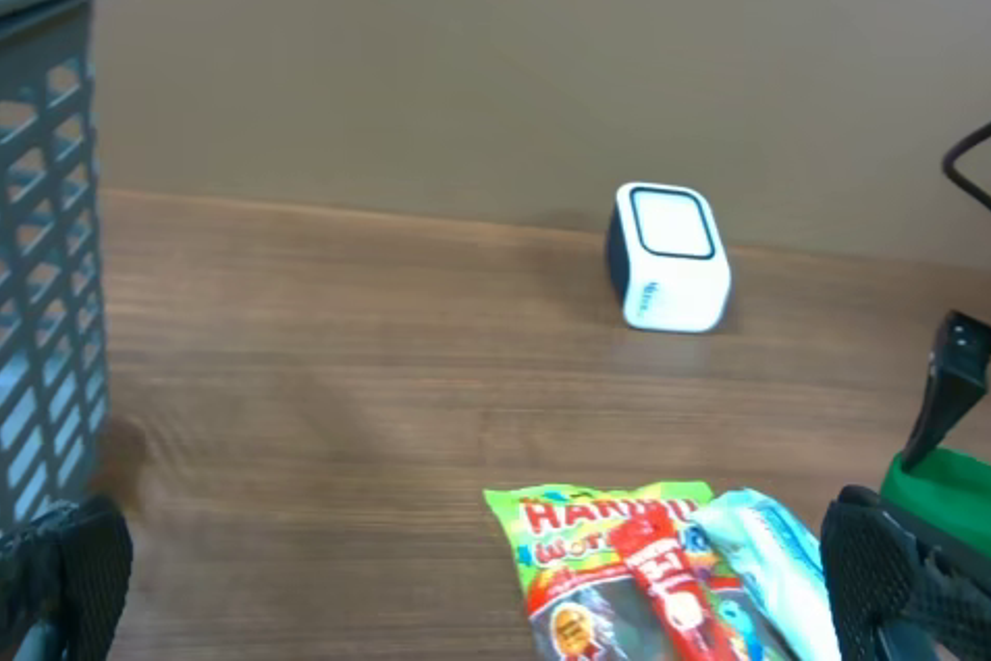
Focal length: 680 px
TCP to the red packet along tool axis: 7.3 inches
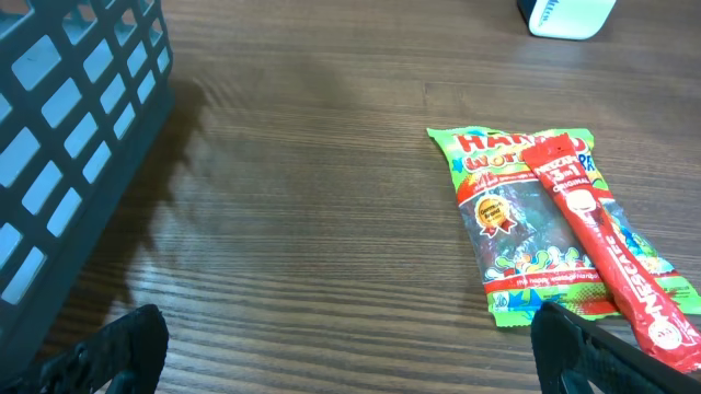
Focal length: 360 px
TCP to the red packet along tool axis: 2.7 inches
